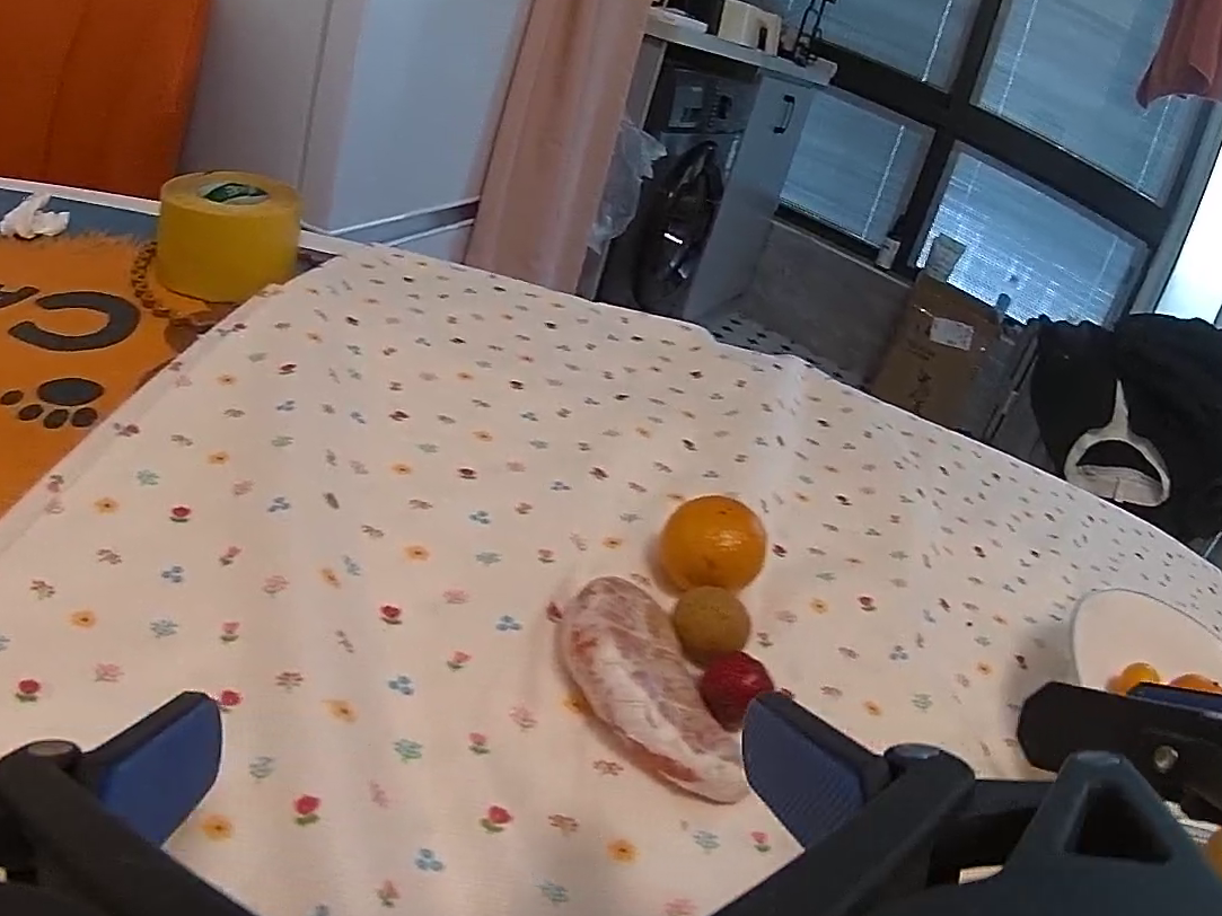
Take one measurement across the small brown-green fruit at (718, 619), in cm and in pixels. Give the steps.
Physical size ≈ 2.4 cm
Edge pixels: (677, 636), (745, 608)
Size in pixels = √((745 − 677)² + (636 − 608)²) = 74 px
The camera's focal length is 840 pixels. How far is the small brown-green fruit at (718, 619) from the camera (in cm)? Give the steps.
Distance from the camera = focal length × physical size / size in pixels = 840 × 2.4 / 74 = 27.2 cm
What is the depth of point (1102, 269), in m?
2.124
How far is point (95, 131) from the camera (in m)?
0.840
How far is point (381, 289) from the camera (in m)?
0.453
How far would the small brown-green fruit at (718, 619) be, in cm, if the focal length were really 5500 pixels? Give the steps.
Distance from the camera = focal length × physical size / size in pixels = 5500 × 2.4 / 74 = 178.4 cm
